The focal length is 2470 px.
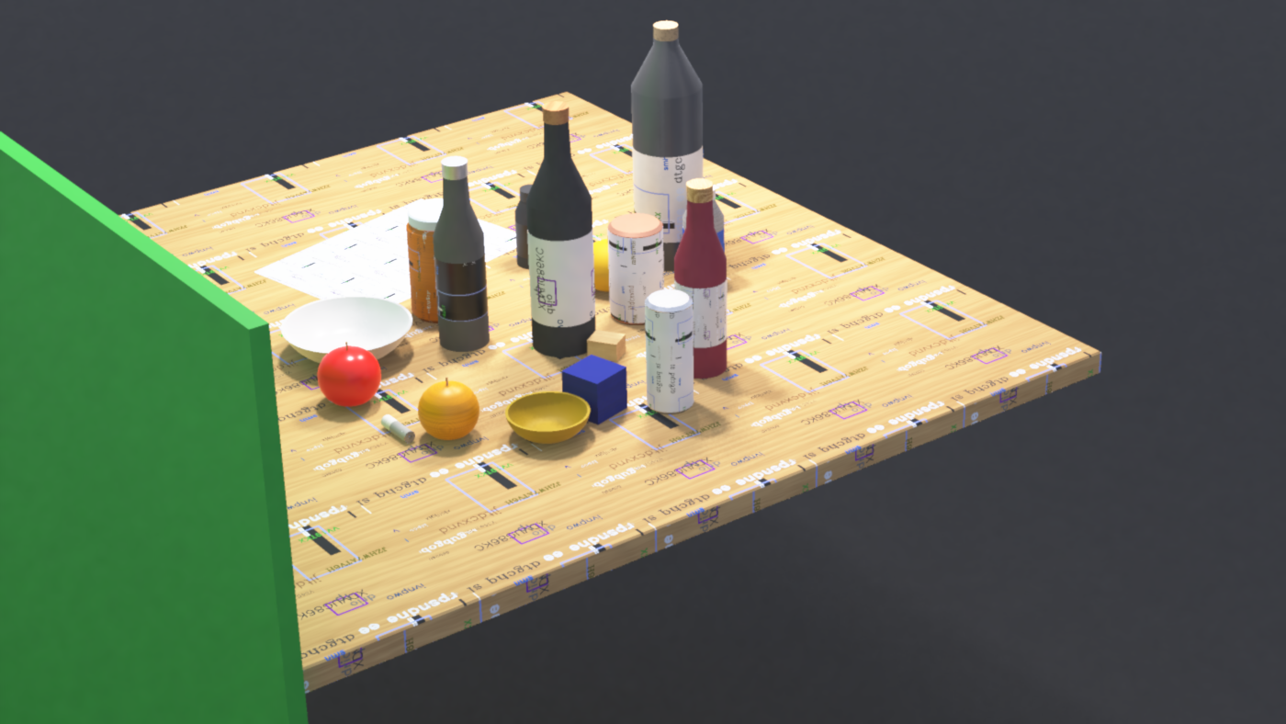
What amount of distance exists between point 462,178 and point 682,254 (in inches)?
10.66

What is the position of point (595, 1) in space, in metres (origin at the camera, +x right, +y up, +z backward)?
(-0.125, 0.953, -6.528)

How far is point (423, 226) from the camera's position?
2.93 m

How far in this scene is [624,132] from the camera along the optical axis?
3.53 m

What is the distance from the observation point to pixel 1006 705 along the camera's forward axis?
364.9cm

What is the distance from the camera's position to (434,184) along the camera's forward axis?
3379 millimetres

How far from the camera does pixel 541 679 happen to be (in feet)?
12.24

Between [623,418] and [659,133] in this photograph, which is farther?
[659,133]

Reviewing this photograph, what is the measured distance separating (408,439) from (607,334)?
0.31 meters

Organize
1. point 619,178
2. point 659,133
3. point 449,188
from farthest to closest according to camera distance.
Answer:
1. point 619,178
2. point 659,133
3. point 449,188

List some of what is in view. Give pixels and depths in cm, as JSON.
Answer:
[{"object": "bottle", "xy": [666, 135], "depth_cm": 302.9}]

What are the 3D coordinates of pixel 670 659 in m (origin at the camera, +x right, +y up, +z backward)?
(0.041, -0.454, -3.772)

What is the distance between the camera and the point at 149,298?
7.604ft

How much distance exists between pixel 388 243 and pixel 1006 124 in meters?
2.78

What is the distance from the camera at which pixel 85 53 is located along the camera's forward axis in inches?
245.64

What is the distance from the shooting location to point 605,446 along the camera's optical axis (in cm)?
271.2

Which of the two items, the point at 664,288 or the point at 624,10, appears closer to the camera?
the point at 664,288

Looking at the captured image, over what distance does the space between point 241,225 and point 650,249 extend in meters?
0.64
